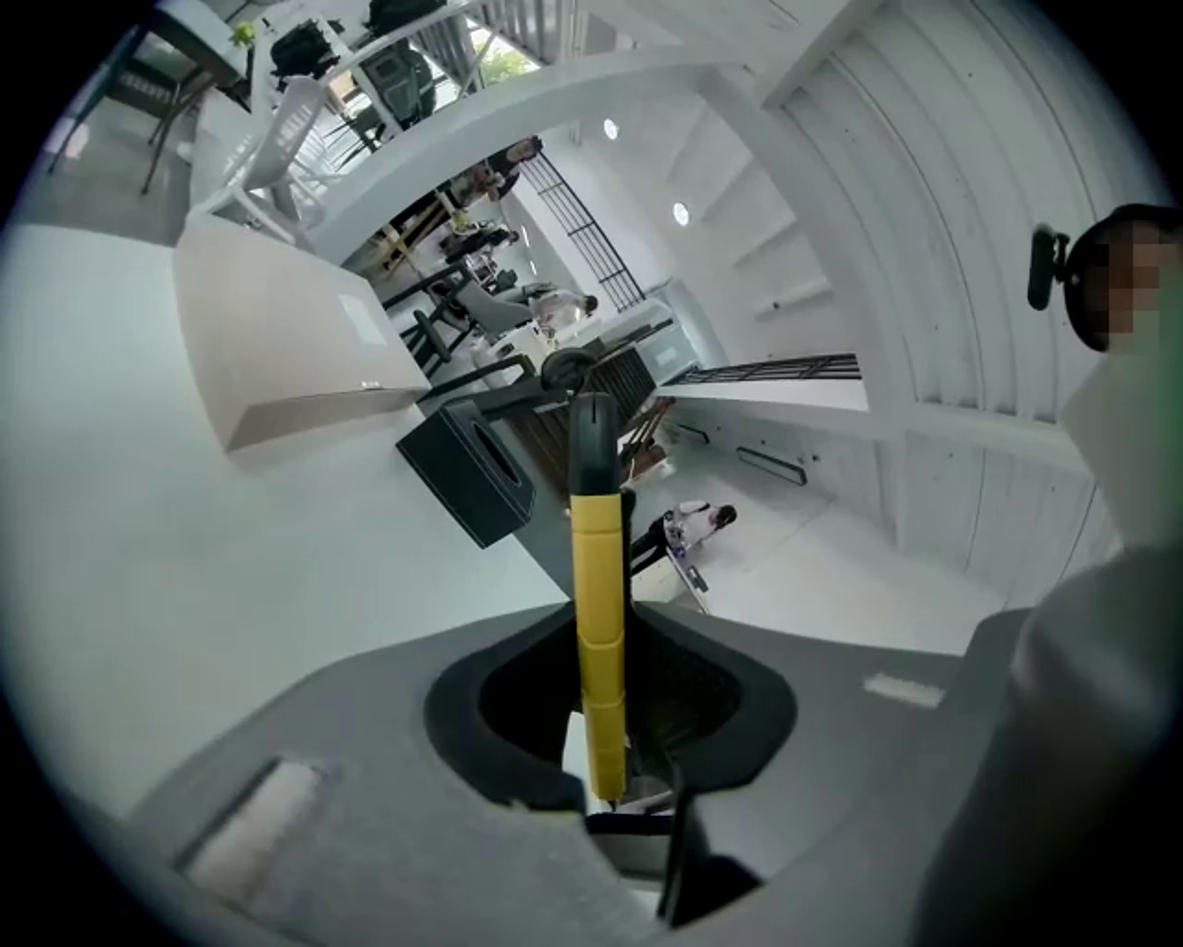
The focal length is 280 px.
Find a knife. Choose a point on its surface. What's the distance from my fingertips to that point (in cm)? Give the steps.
Where the fingertips would meet: pixel (615, 592), depth ≈ 11.0 cm
Knife: pixel (596, 613), depth ≈ 7.5 cm
Forward = object depth - fingertip depth = 7.5 - 11.0 = -3.5 cm
Right of the fingertips ≈ -0.8 cm
Down from the fingertips ≈ -1.0 cm
Straight-line distance = √(forward² + right² + down²) = √((-3.5)² + (-0.8)² + (-1.0)²) = 3.7 cm
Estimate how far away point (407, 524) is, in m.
0.288
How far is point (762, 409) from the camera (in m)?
2.629
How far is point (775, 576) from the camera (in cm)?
226.9
